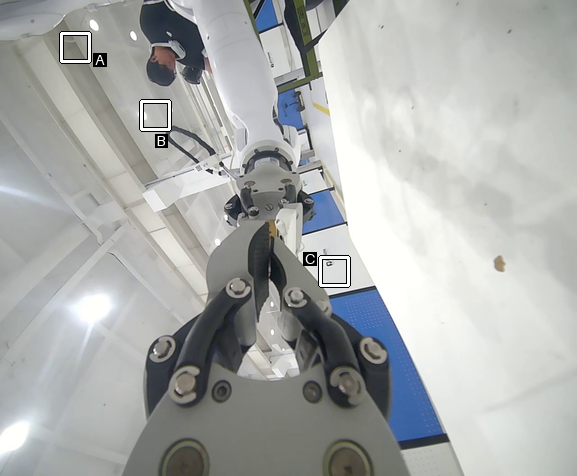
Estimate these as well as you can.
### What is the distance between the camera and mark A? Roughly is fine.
It's 3.0m away.

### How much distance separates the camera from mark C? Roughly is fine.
Estimated at 3.0m.

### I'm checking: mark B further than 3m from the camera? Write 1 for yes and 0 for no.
1

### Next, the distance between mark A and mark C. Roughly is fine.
They're about 5.4m apart.

